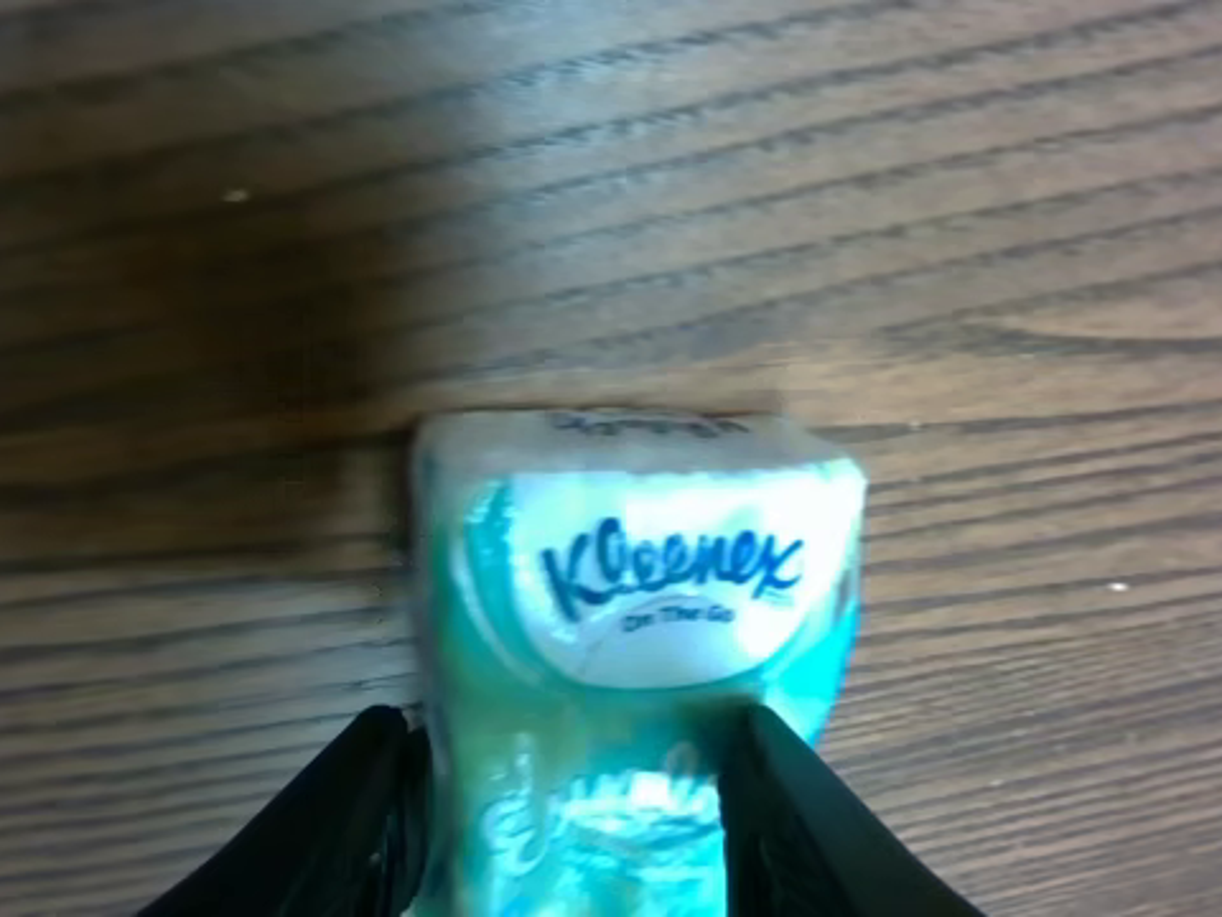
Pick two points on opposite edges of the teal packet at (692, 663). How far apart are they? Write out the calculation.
True size ≈ 4.8 cm
Edge pixels: (426, 663), (843, 663)
Apparent size = 843 − 426 = 417 px
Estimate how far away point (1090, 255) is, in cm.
11.9
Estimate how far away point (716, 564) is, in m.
0.088
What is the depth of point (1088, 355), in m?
0.124
